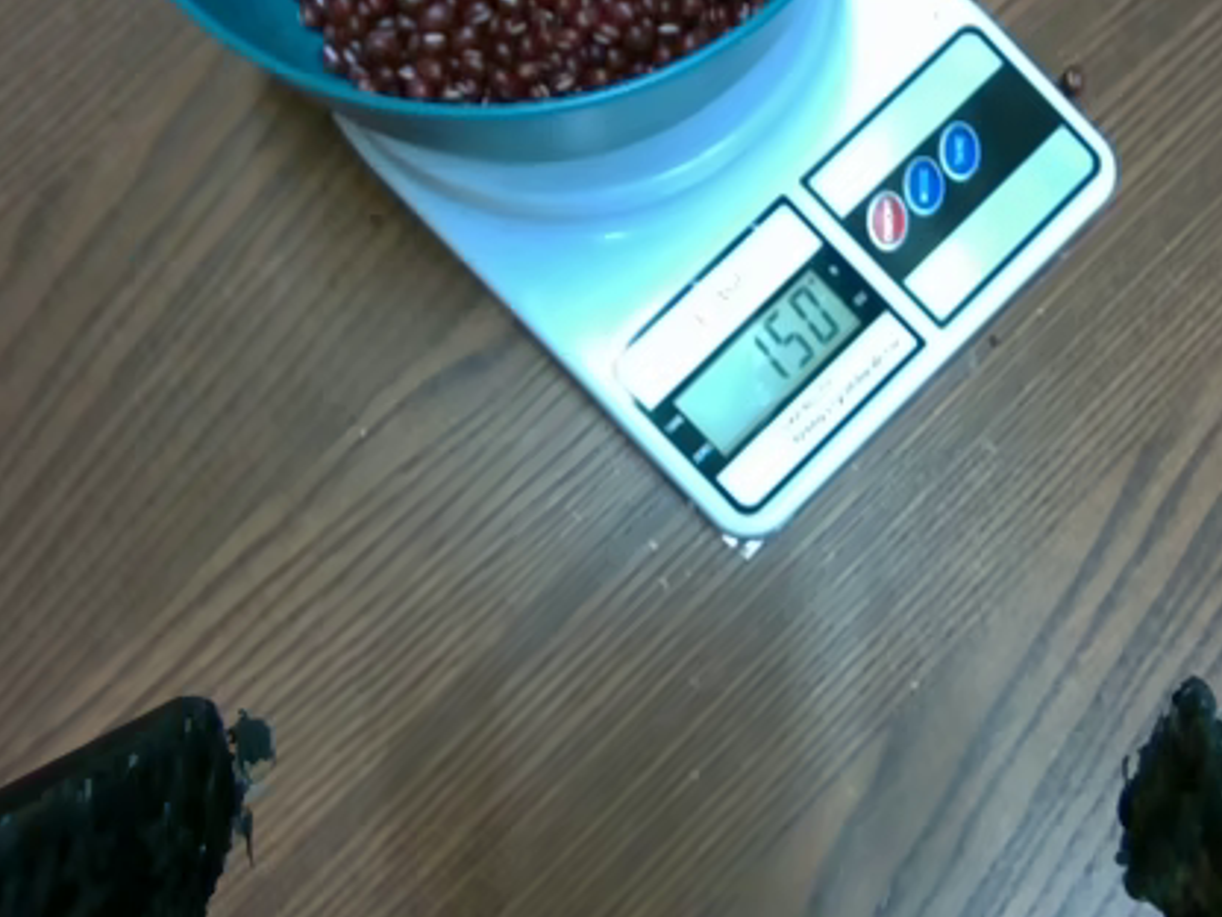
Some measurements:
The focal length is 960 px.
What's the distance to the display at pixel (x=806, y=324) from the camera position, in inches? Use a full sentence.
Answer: The distance from the camera to the display at pixel (x=806, y=324) is 10.1 in.
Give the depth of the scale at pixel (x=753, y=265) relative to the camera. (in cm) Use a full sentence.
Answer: The estimated depth of the scale at pixel (x=753, y=265) from the camera is 25.5 cm.
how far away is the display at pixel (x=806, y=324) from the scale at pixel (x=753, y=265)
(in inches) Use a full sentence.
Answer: The Euclidean distance from the scale at pixel (x=753, y=265) to the display at pixel (x=806, y=324) measures 0.8 in.
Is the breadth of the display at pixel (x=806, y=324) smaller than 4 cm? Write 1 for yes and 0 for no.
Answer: 1
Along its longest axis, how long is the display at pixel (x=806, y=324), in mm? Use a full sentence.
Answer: The object referred to as the display at pixel (x=806, y=324) is roughly 51 mm long.
